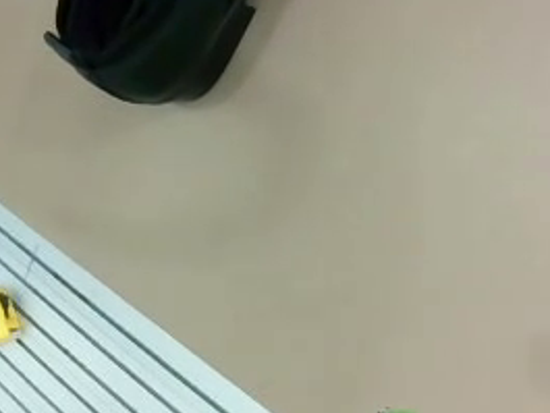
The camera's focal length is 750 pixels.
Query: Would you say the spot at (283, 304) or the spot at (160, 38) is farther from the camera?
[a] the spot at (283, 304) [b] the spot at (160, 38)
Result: a
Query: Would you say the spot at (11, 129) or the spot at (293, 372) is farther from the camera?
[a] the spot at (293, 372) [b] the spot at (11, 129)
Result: b
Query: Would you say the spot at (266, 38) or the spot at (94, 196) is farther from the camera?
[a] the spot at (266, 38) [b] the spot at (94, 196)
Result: b
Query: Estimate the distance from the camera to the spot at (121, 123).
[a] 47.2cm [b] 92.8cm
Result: a
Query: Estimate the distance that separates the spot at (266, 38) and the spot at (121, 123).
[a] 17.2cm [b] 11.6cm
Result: b
